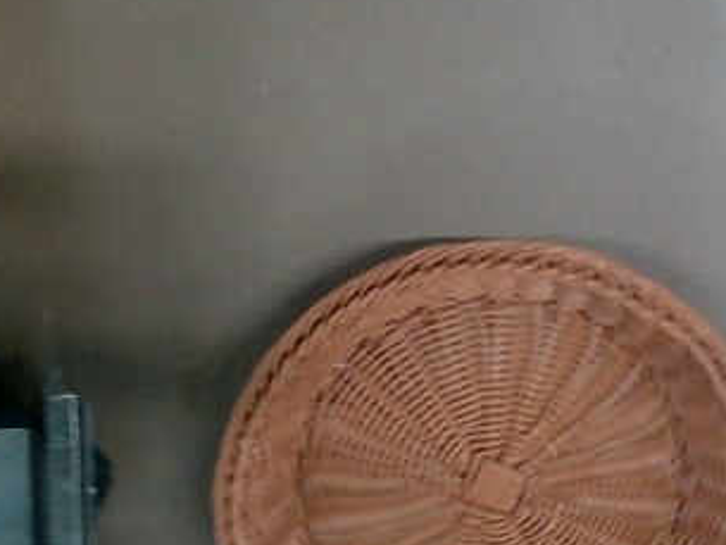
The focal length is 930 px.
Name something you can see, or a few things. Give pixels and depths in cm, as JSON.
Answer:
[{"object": "round reddish-brown basket", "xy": [493, 489], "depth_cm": 51.1}]

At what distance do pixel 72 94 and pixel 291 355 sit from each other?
6.92 inches

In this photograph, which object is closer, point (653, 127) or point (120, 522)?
point (653, 127)

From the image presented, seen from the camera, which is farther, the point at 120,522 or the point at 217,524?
the point at 120,522

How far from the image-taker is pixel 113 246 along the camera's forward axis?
0.516m

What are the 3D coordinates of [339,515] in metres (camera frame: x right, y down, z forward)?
(-0.012, 0.137, 0.523)

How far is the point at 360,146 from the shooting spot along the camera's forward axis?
19.43 inches

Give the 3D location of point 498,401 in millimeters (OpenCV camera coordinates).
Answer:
(75, 71, 501)

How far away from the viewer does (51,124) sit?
505 mm

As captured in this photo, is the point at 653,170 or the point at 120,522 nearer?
the point at 653,170

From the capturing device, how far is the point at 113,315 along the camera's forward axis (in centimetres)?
52.4

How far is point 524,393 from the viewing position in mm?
499

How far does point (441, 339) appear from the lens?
1.629ft

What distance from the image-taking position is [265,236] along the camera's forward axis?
508 millimetres

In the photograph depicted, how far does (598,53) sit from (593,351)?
15.8cm

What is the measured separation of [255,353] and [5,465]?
0.133m

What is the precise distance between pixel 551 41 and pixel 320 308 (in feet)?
0.594

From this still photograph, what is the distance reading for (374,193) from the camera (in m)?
0.498
